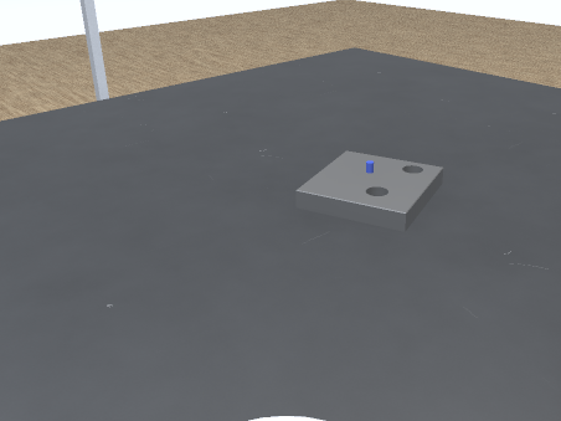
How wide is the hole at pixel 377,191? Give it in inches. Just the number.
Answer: 0.6
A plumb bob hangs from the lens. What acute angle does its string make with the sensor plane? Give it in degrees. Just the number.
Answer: 27
